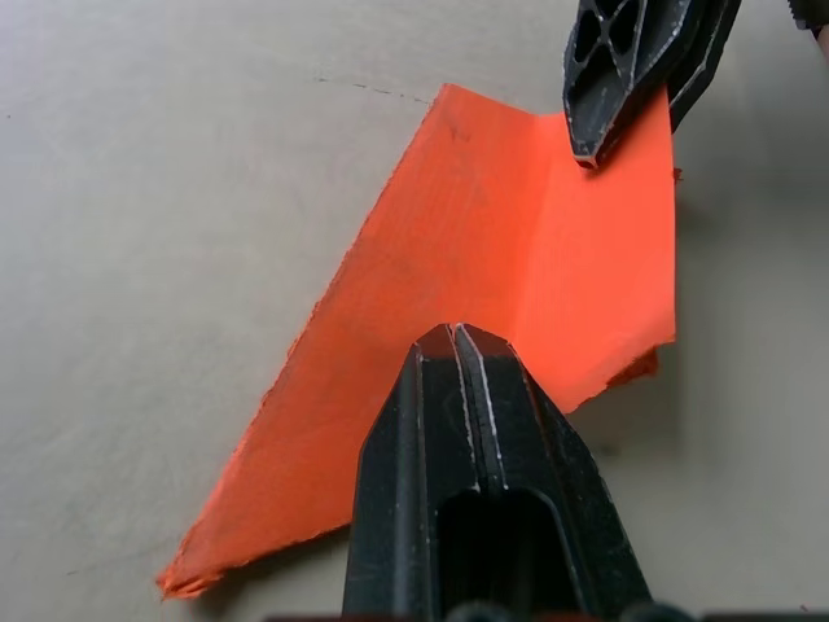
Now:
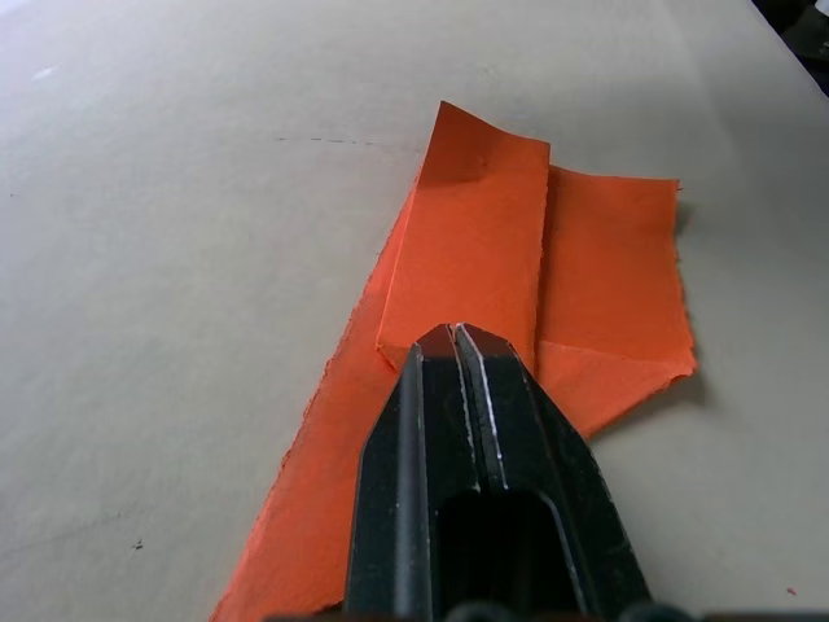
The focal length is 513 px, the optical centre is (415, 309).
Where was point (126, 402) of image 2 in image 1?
[182, 388]
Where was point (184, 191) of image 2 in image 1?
[215, 130]
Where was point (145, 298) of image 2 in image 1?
[188, 263]
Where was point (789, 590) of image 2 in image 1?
[801, 606]
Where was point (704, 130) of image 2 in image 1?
[740, 128]
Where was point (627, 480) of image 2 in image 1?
[672, 496]
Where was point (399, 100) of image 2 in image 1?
[445, 46]
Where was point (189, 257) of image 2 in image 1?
[231, 216]
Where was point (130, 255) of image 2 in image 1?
[162, 207]
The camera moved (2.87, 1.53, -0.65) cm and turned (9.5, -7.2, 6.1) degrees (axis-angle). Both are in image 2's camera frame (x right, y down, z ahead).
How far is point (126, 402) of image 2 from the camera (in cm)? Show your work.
In image 1: (182, 388)
Lens distortion: small
Corrected for the turn = (182, 388) rotated by (-9.5, 7.2, -6.1) degrees = (262, 493)
Parallax in x = 262 - 126 = 136 px
Pixels from centre = 262 - 415 = -153 px
Depth = (focal length * move right - pixels from centre * move ahead) / parallax = (513 * 2.87 - (-153) * (-0.65)) / 136 = (1472.31 - 99.45) / 136 = 1372.86 / 136 = 10.1 cm
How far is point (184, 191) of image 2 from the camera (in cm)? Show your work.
In image 1: (215, 130)
Lens distortion: small
Corrected for the turn = (215, 130) rotated by (-9.5, 7.2, -6.1) degrees = (280, 243)
Parallax in x = 280 - 184 = 96 px
Pixels from centre = 280 - 415 = -135 px
Depth = (focal length * move right - pixels from centre * move ahead) / parallax = (513 * 2.87 - (-135) * (-0.65)) / 96 = (1472.31 - 87.75) / 96 = 1384.56 / 96 = 14.4 cm
